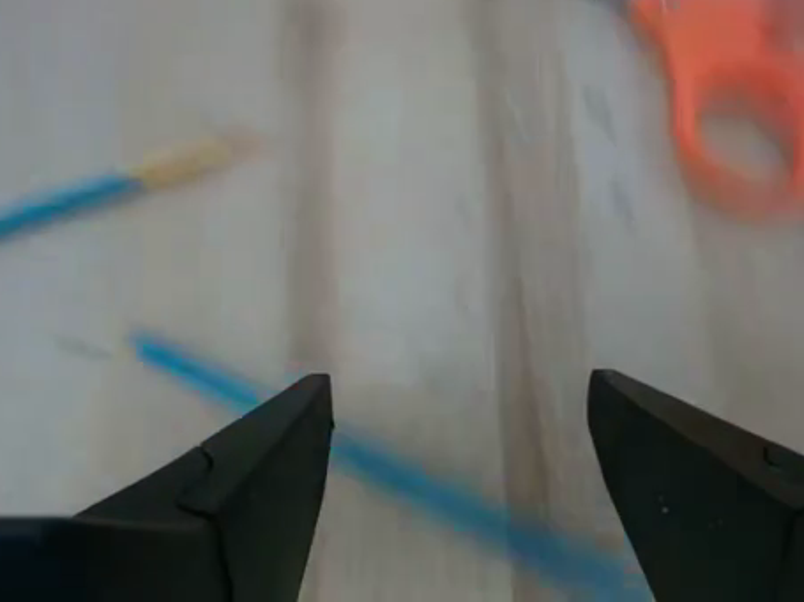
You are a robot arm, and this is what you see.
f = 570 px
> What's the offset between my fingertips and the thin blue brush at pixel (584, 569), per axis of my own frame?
right by 2.9 centimetres, then down by 4.3 centimetres, then back by 0.2 centimetres
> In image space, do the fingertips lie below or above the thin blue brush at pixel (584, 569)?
above
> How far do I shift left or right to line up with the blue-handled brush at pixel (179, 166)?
left by 7.0 centimetres
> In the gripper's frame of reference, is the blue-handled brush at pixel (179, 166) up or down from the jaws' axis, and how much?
up by 3.4 centimetres
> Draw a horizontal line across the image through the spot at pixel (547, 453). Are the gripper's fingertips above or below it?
above
